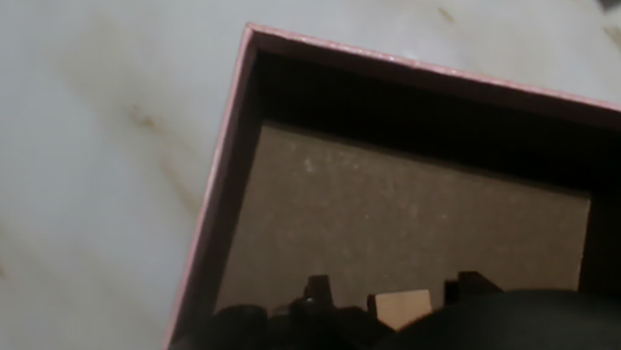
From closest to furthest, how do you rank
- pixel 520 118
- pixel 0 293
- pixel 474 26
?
pixel 520 118
pixel 0 293
pixel 474 26

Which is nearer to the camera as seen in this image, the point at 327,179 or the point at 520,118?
the point at 520,118

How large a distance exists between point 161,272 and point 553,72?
7.49 inches

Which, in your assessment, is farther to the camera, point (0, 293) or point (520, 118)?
point (0, 293)

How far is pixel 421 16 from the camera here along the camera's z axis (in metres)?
0.253

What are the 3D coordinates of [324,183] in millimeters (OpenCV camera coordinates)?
(6, 4, 238)

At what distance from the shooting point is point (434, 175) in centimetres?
23.9

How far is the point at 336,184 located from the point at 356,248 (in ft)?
0.091

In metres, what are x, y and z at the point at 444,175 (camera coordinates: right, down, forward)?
(0.057, 0.000, 0.239)

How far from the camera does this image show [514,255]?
0.234m

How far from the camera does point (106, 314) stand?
9.09 inches

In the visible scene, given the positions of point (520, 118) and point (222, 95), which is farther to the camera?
point (222, 95)

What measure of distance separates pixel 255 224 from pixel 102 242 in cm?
6.4

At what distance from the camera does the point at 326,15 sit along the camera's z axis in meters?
0.252

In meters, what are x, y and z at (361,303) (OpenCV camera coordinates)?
(0.021, 0.052, 0.231)

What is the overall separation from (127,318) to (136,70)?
10.5 centimetres

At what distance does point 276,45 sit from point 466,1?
0.119 meters

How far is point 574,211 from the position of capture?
0.236 meters

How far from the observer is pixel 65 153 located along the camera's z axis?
0.788 feet

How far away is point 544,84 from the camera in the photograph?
250mm

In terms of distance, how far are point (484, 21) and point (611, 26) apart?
0.057 meters

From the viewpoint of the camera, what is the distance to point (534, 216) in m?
0.236

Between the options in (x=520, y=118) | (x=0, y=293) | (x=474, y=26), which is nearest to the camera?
(x=520, y=118)
